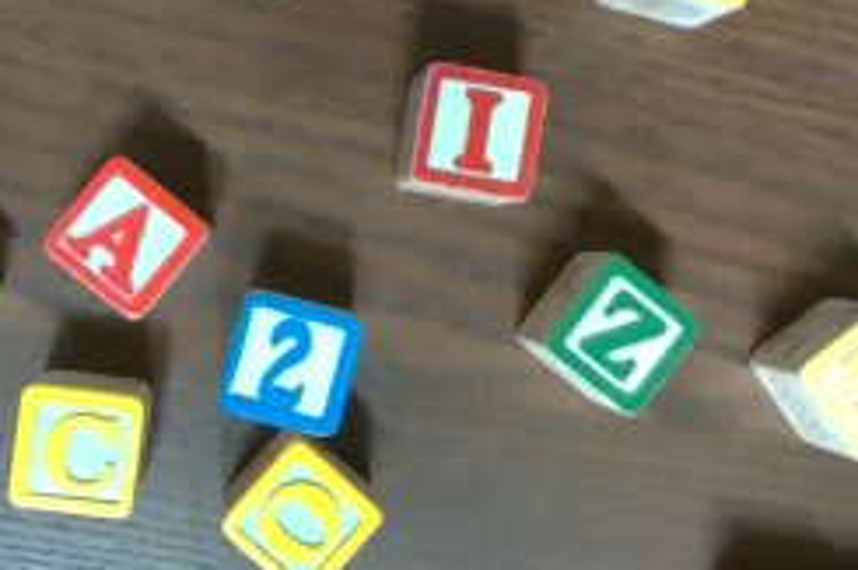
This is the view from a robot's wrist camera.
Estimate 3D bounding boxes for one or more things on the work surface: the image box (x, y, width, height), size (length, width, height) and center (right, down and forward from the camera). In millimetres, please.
1. green letter block: [518, 252, 182, 164]; [34, 32, 31]; [44, 12, 302] mm

